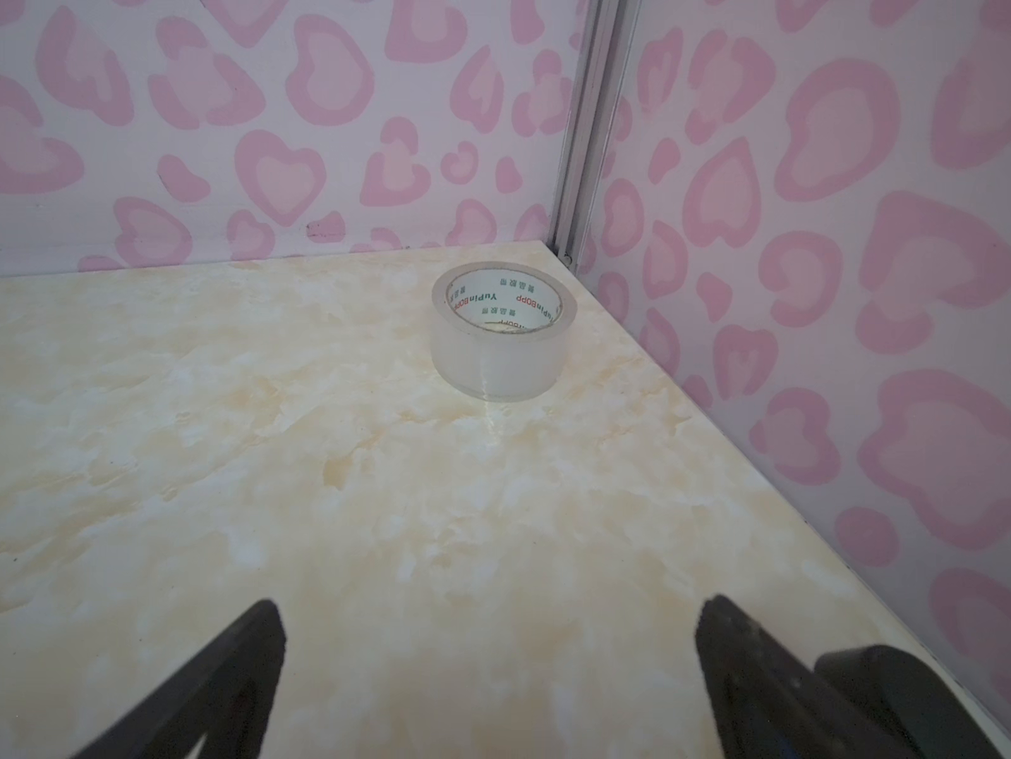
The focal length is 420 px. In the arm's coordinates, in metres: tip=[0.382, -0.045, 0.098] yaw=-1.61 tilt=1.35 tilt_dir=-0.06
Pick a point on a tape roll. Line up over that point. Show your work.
Tape roll: at (501, 307)
Where the gripper would land: (465, 742)
Error right in the picture ≈ 0.020 m
Error up in the picture ≈ 0.255 m
Picture right, in the arm's axes = (cos(yaw), sin(yaw)) = (cos(-1.61), sin(-1.61)) = (-0.039, -0.999)
Picture up, in the arm's axes = (-sin(yaw), cos(yaw)) = (0.999, -0.039)
Move = error right × picture right + error up × picture up = 0.020 × (-0.039, -0.999) + 0.255 × (0.999, -0.039) = (0.254, -0.030) m
New position = tip + move = (0.382, -0.045) + (0.254, -0.030) = (0.636, -0.075) m
Distance to move = √(0.254² + (-0.030)²) = 0.256 m
Lined up before moving (within 0.02 m)? 0.256 ≥ 0.02, so no
